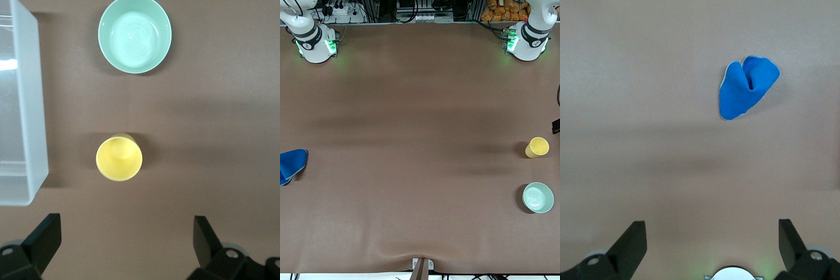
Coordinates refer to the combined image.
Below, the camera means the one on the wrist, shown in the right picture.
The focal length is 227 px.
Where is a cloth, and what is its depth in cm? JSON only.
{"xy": [746, 87], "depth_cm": 49.0}
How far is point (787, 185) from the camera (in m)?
0.64
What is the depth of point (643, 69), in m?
0.59
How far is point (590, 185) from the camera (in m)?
0.67
